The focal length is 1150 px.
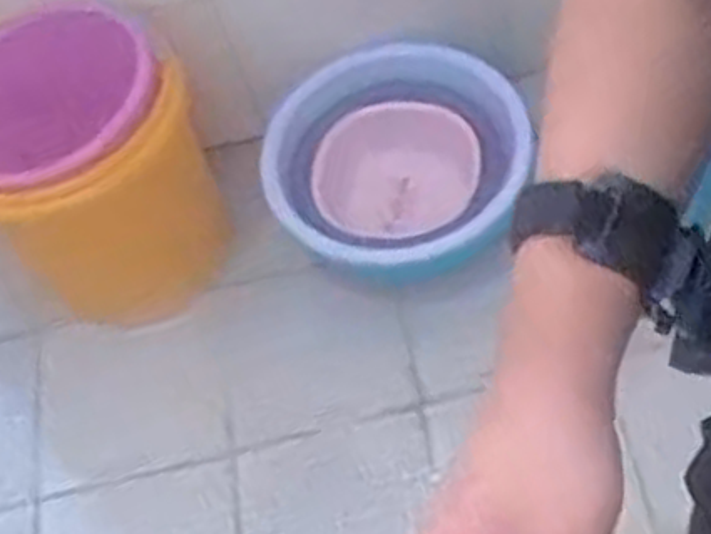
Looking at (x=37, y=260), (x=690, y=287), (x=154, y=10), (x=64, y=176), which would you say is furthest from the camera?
(x=37, y=260)

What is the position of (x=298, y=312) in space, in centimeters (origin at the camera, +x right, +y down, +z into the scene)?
(-7.3, 5.9, 158.2)

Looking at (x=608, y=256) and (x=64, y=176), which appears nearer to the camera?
(x=608, y=256)

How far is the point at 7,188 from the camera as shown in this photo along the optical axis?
1.326 meters

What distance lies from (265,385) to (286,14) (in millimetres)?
521

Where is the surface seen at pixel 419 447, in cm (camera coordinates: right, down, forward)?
(8.2, 22.5, 146.7)

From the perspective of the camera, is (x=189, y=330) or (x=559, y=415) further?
(x=189, y=330)

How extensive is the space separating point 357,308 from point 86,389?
0.357 m

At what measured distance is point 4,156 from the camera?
1359 millimetres

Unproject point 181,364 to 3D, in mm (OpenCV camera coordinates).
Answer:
(-220, 123, 1564)

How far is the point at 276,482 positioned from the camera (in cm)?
147.5

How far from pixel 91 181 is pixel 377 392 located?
0.441 m

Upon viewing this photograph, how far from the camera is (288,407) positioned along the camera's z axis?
4.992 ft

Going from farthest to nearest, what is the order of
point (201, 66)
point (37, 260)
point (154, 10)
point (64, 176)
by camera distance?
point (37, 260), point (201, 66), point (154, 10), point (64, 176)

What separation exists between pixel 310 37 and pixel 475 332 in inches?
20.08

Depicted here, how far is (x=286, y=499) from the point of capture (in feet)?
4.801

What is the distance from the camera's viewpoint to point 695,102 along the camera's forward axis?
0.441 m

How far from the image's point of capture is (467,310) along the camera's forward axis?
5.073 ft

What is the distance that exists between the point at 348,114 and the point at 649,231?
3.838ft

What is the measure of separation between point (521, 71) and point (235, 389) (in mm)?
603

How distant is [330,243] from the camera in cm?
150.0

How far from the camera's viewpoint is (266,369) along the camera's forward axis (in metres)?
1.551

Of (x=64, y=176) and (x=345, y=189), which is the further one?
(x=345, y=189)
